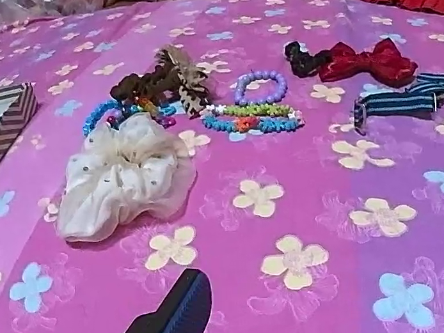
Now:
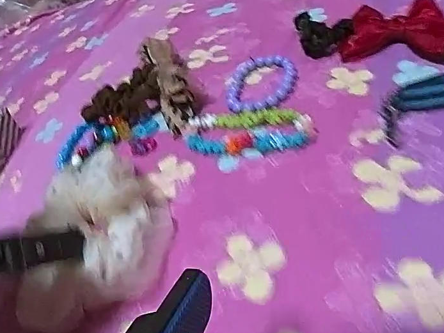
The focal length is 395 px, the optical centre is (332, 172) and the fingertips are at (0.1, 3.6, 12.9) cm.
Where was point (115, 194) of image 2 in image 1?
[156, 141]
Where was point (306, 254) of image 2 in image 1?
[300, 193]
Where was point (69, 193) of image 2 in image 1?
[107, 142]
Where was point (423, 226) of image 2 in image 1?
[381, 179]
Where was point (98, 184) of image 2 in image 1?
[139, 134]
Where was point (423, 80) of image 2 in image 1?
[382, 93]
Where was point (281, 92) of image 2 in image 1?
[277, 95]
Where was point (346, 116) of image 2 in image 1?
[325, 115]
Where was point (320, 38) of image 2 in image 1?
[305, 63]
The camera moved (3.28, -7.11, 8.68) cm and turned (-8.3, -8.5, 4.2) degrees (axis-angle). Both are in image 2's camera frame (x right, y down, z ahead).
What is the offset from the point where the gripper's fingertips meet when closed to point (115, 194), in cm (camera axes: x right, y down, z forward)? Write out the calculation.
In image 1: (156, 141)
Lens distortion: too large to triangulate
Depth by eye ≈ 21.2 cm
Right of the camera ≈ -13.1 cm
Down from the camera ≈ 1.3 cm
Offset = (right, down, depth) - fingertips = (-13.1, 1.3, 21.2) - (0.1, 3.6, 12.9) = (-13.2, -2.3, 8.3) cm
Would closing now pinch that exact spot? no
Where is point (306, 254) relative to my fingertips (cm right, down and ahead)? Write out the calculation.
In image 1: (300, 193)
Lens distortion: small
Without the rotation = (300, 193) rotated by (8.3, 8.5, -4.2) degrees = (358, 136)
Parallax in y = 136 - 254 = -118 px
Pixels from centre = 136 - 172 = -36 px
Depth = (focal length · move down - pixels from centre · move ahead) / parallax = (395 · (-7.11) - (-36) · 8.68) / (-118) = (-2808.45 - (-312.48)) / (-118) = -2495.97 / (-118) = 21.2 cm
Right of the camera = (x - centre x) · depth / focal length = (306 - 332) · 21.2 / 395 = -1.4 cm
Down from the camera = (y - centre y) · depth / focal length = (254 - 172) · 21.2 / 395 = 4.4 cm
Offset = (right, down, depth) - fingertips = (-1.4, 4.4, 21.2) - (0.1, 3.6, 12.9) = (-1.5, 0.8, 8.3) cm
Would closing now pinch that exact spot? no
